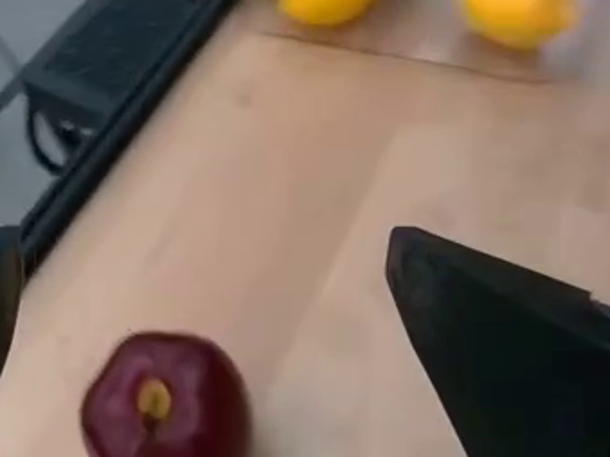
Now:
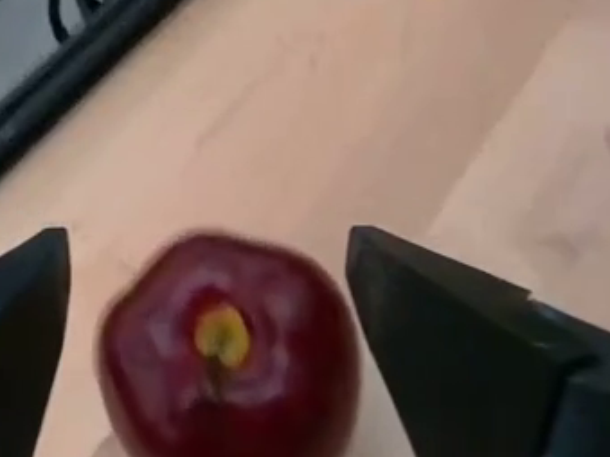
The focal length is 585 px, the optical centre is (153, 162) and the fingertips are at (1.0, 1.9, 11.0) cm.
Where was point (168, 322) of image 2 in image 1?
[121, 395]
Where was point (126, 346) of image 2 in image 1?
[97, 415]
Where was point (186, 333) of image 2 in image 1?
[132, 401]
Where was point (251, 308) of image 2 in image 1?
[171, 380]
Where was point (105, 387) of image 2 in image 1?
[87, 445]
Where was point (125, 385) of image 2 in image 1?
[98, 442]
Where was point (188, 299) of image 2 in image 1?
[132, 379]
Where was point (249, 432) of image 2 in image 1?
out of view
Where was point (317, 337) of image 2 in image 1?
[215, 392]
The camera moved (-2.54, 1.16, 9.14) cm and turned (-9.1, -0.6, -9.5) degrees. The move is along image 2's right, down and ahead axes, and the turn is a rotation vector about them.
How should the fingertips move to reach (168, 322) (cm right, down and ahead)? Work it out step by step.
Same point in image 1: (121, 395)
Lens distortion: small
With the camera's turn undone = (121, 395) rotated by (9.1, 0.6, 9.5) degrees = (100, 286)
Parallax in x = 100 - 168 = -68 px
Pixels from centre = 100 - 153 = -53 px
Depth = (focal length · move right - pixels from centre · move ahead) / parallax = (585 · (-2.54) - (-53) · 9.14) / (-68) = (-1485.9 - (-484.42)) / (-68) = -1001.48 / (-68) = 14.7 cm
Right of the camera = (x - centre x) · depth / focal length = (168 - 153) · 14.7 / 585 = 0.4 cm
Down from the camera = (y - centre y) · depth / focal length = (322 - 162) · 14.7 / 585 = 4.0 cm
From the fingertips = (right, down, depth) - fingertips = (0.4, 4.0, 14.7) - (1.0, 1.9, 11.0) = (-0.6, 2.1, 3.7) cm
Between the fingers? no
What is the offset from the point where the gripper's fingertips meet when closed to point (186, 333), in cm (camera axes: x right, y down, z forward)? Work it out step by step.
Same point in image 1: (132, 401)
Lens distortion: small
With the camera's turn undone = (132, 401) rotated by (9.1, 0.6, 9.5) degrees = (109, 293)
Parallax in x = 109 - 186 = -77 px
Pixels from centre = 109 - 153 = -44 px
Depth = (focal length · move right - pixels from centre · move ahead) / parallax = (585 · (-2.54) - (-44) · 9.14) / (-77) = (-1485.9 - (-402.16)) / (-77) = -1083.74 / (-77) = 14.1 cm
Right of the camera = (x - centre x) · depth / focal length = (186 - 153) · 14.1 / 585 = 0.8 cm
Down from the camera = (y - centre y) · depth / focal length = (333 - 162) · 14.1 / 585 = 4.1 cm
From the fingertips = (right, down, depth) - fingertips = (0.8, 4.1, 14.1) - (1.0, 1.9, 11.0) = (-0.2, 2.2, 3.1) cm
Between the fingers? no
